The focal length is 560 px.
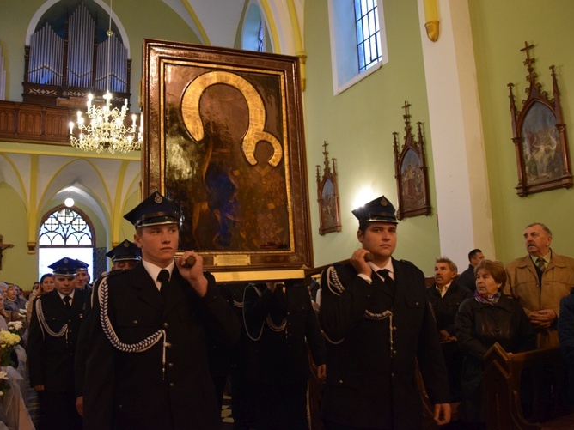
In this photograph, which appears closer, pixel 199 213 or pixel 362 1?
pixel 199 213

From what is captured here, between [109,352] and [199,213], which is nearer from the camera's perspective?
[109,352]

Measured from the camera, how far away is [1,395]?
12.2 ft

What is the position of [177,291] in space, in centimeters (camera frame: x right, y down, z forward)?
(-47, 33, 239)

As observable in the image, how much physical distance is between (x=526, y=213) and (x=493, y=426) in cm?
366

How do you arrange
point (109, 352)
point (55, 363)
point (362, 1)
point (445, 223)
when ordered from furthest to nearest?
1. point (362, 1)
2. point (445, 223)
3. point (55, 363)
4. point (109, 352)

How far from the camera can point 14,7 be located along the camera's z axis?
1534 cm

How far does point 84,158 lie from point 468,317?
504 inches

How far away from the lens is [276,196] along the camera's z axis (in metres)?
3.29

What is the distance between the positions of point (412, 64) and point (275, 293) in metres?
5.66

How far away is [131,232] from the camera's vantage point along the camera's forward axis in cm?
1748

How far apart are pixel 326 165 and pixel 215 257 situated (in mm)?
7746

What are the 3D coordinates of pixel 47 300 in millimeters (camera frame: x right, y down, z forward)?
(-1867, 670, 4355)

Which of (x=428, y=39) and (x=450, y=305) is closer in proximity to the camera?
(x=450, y=305)

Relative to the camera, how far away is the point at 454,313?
479 centimetres

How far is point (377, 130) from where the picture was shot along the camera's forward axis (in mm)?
9180

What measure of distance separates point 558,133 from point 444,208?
177 centimetres

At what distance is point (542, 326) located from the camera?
13.4 ft

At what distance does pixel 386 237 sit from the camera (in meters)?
2.55

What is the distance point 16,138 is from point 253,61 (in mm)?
11876

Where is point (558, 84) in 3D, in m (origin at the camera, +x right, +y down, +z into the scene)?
(3.03, -1.46, 6.22)

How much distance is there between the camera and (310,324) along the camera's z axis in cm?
405

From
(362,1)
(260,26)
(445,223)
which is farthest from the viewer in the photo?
(260,26)
